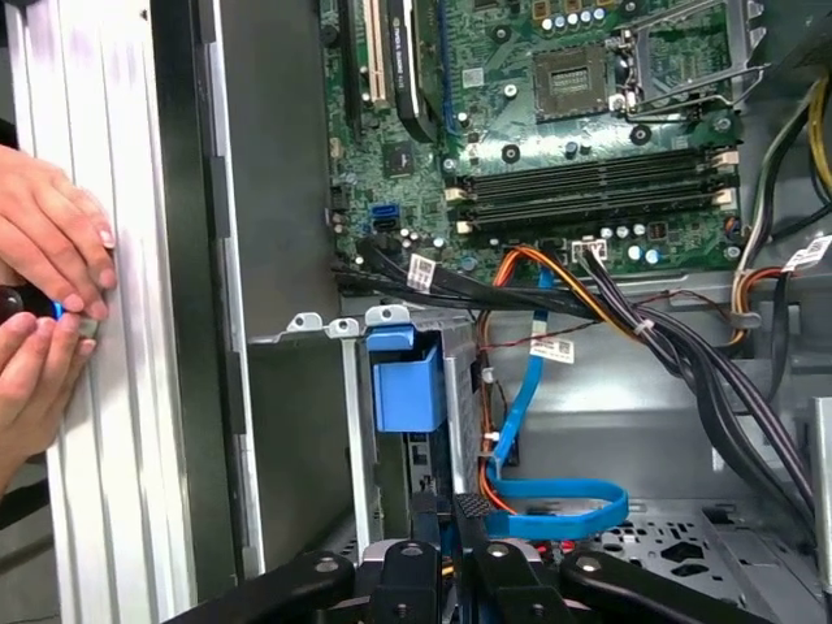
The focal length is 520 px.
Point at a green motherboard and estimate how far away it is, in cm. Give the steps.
Pixel: (498, 124)
Edge pixels: (329, 140), (739, 140)
Span in pixels = 739 - 329 = 410 px
Real span: about 24.8 cm
Distance from the camera = focal length * real span / span in pixels = 520 * 24.8 / 410 = 31.5 cm
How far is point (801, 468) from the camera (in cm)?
19.4
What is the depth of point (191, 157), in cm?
19.6
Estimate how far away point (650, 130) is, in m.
0.300
